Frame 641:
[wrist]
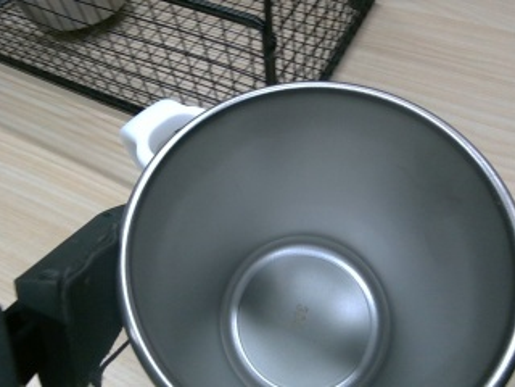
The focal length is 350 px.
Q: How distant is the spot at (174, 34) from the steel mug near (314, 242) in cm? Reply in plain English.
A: They're about 25.9 cm apart.
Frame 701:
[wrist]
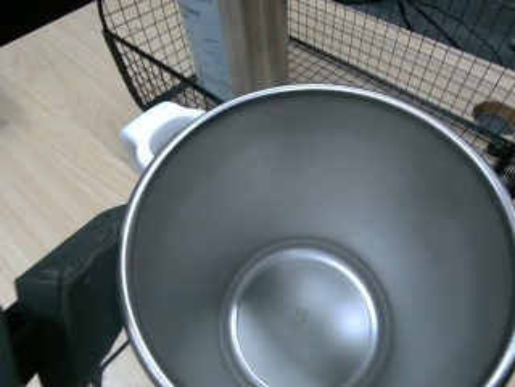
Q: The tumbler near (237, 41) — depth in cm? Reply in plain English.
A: The camera is 26.6 cm from the tumbler near (237, 41).
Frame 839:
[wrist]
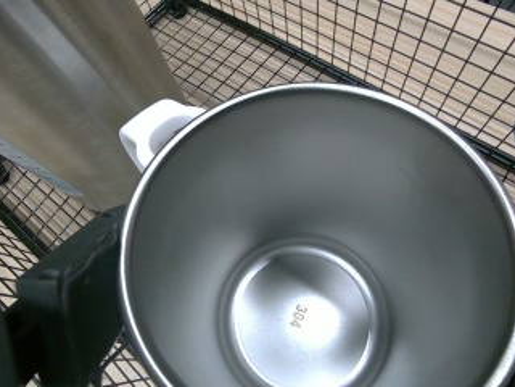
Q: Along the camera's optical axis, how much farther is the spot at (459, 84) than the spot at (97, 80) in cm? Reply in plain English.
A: Estimated 9.2 cm.
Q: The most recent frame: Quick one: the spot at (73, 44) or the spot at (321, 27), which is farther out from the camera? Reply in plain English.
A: the spot at (321, 27)
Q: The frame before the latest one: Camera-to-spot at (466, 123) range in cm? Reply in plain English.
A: It's about 33.3 cm away.
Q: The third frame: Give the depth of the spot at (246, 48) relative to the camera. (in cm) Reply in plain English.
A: 25.6 cm or so.
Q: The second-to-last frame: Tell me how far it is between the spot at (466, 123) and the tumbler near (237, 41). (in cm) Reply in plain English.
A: It's about 23.5 cm.
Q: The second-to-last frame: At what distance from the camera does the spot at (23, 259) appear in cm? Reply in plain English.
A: Its depth is about 30.0 cm.
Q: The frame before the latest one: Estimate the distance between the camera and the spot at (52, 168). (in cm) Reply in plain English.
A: 35.5 cm from the camera.
